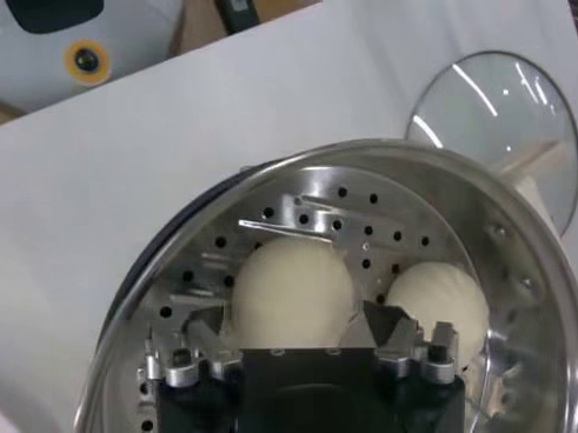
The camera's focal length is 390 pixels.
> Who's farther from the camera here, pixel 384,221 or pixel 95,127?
Pixel 95,127 sits farther back.
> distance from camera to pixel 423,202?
Roughly 28.6 centimetres.
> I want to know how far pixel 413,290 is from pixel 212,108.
Looks like 25.4 centimetres.
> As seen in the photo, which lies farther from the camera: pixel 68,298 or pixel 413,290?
Pixel 68,298 is further.
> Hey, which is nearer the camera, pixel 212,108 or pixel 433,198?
It's pixel 433,198.
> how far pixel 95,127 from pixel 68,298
Just about 15.6 centimetres.
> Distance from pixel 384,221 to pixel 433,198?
Approximately 4.1 centimetres.
